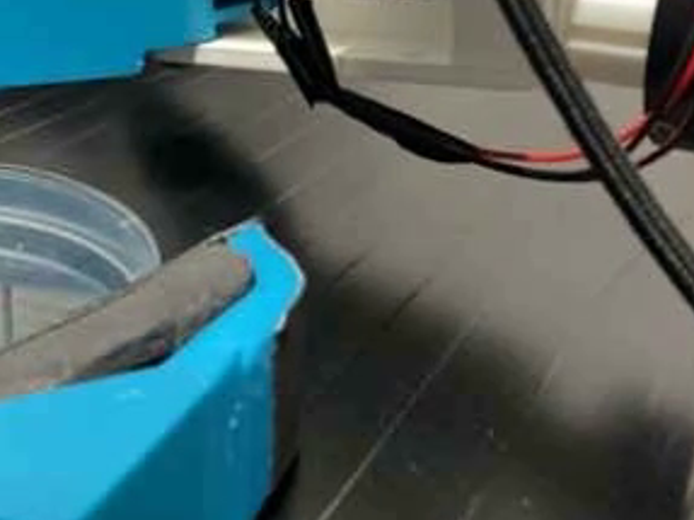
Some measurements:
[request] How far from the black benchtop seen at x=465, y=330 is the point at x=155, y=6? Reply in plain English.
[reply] About 3.8 inches.
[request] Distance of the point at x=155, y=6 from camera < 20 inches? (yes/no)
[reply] yes
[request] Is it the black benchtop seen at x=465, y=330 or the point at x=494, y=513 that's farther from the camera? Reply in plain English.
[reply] I think the black benchtop seen at x=465, y=330.
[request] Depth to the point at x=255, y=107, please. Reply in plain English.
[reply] The point at x=255, y=107 sits about 13.2 inches away.
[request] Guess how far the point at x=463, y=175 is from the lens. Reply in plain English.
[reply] About 12.1 inches from the camera.
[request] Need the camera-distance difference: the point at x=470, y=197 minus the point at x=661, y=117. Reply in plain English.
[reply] The point at x=470, y=197 is farther by 3.3 inches.
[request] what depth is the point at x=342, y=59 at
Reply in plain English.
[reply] Around 9.2 inches.
